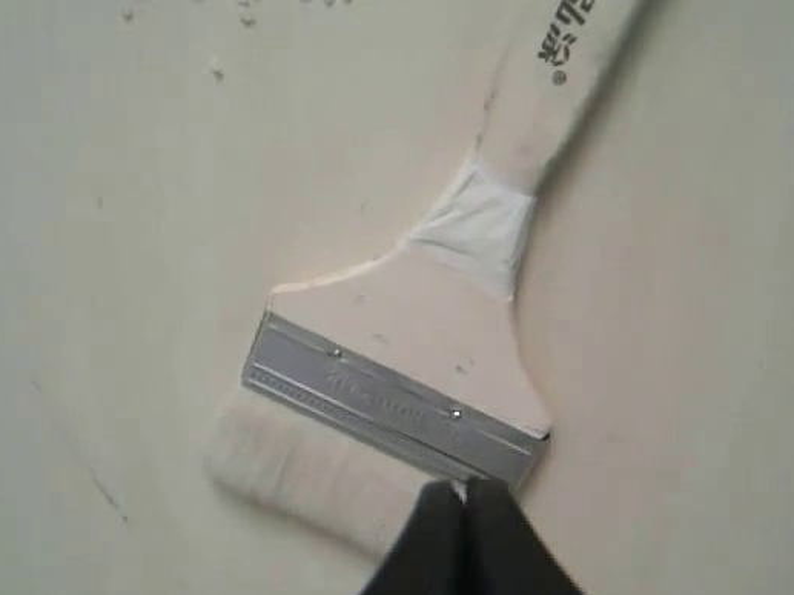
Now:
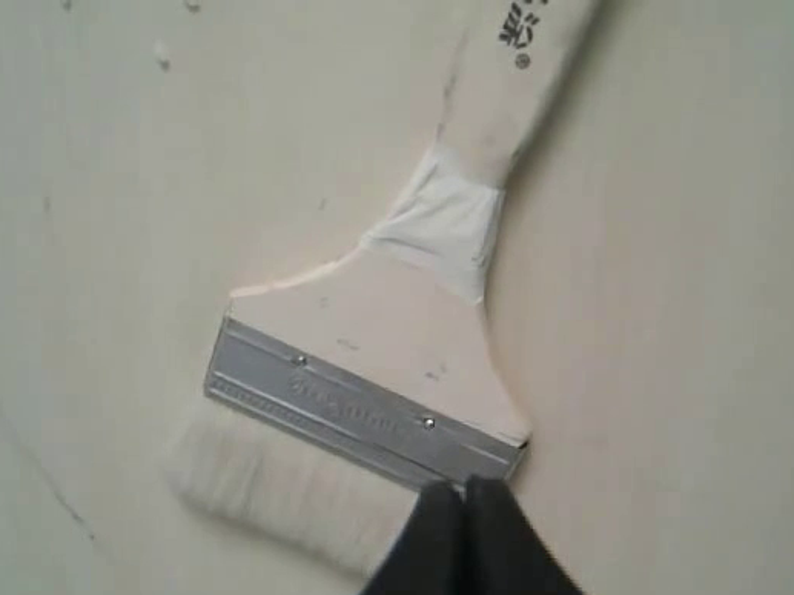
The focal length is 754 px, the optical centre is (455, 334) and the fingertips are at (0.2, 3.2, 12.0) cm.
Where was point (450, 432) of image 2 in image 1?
[476, 424]
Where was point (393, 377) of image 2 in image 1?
[424, 370]
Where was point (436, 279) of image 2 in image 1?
[469, 278]
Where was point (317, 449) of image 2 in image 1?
[348, 438]
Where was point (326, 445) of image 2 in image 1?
[357, 434]
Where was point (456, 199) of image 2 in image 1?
[491, 204]
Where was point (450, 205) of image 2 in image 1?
[485, 210]
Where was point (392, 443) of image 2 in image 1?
[420, 433]
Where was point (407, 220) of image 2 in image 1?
[444, 223]
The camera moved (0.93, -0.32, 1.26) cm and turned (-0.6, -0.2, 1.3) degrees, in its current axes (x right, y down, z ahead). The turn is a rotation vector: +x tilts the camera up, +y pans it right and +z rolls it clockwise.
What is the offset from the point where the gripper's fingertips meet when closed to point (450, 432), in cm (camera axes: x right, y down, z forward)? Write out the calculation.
Same point in image 1: (476, 424)
Lens distortion: small
Without the rotation = (476, 424) rotated by (0.6, 0.2, -1.3) degrees = (481, 415)
Shift in x = 481 − 450 = 31 px
Pixels from centre = 481 − 455 = 26 px
Depth = (focal length × move right − pixels from centre × move ahead) ÷ shift = (754 × 0.93 − 26 × 1.26) ÷ 31 = (701.22 − 32.76) ÷ 31 = 668.46 ÷ 31 = 21.6 cm
Right of the camera = (x − centre x) × depth ÷ focal length = (450 − 455) × 21.6 ÷ 754 = -0.1 cm
Down from the camera = (y − centre y) × depth ÷ focal length = (432 − 334) × 21.6 ÷ 754 = 2.8 cm
Offset = (right, down, depth) − fingertips = (-0.1, 2.8, 21.6) − (0.2, 3.2, 12.0) = (-0.3, -0.4, 9.6) cm
Between the fingers? no
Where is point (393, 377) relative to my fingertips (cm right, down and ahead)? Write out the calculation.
Same point in image 1: (424, 370)
Lens distortion: small
Without the rotation = (424, 370) rotated by (0.6, 0.2, -1.3) degrees = (427, 363)
Shift in x = 427 − 393 = 34 px
Pixels from centre = 427 − 455 = -28 px
Depth = (focal length × move right − pixels from centre × move ahead) ÷ shift = (754 × 0.93 − (-28) × 1.26) ÷ 34 = (701.22 − (-35.28)) ÷ 34 = 736.5 ÷ 34 = 21.7 cm
Right of the camera = (x − centre x) × depth ÷ focal length = (393 − 455) × 21.7 ÷ 754 = -1.8 cm
Down from the camera = (y − centre y) × depth ÷ focal length = (377 − 334) × 21.7 ÷ 754 = 1.2 cm
Offset = (right, down, depth) − fingertips = (-1.8, 1.2, 21.7) − (0.2, 3.2, 12.0) = (-2.0, -2.0, 9.7) cm
Between the fingers? no
